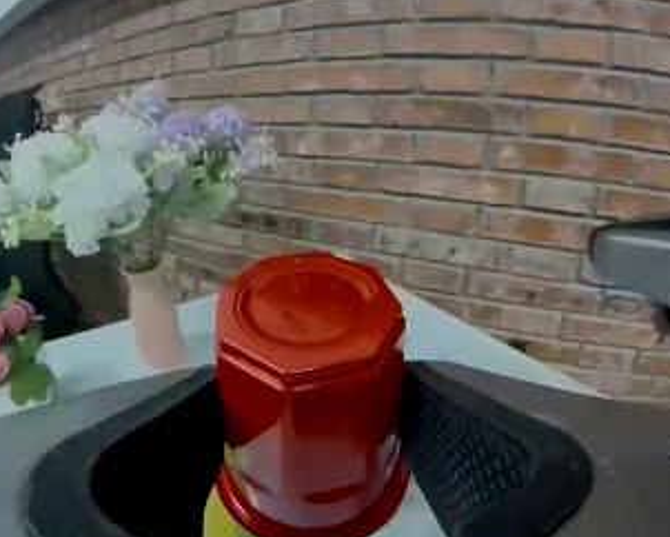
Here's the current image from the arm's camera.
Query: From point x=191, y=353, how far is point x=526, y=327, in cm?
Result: 57.1
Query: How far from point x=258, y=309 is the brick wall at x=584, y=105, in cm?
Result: 57.2
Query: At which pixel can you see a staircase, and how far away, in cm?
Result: Not in view
